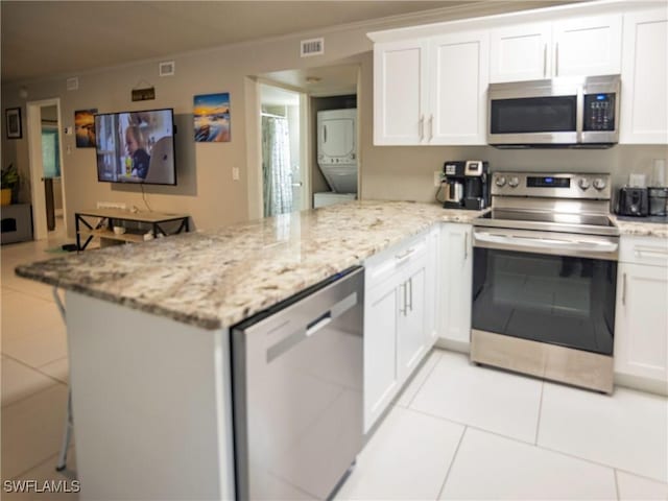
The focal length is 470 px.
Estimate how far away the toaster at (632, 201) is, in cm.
272.7
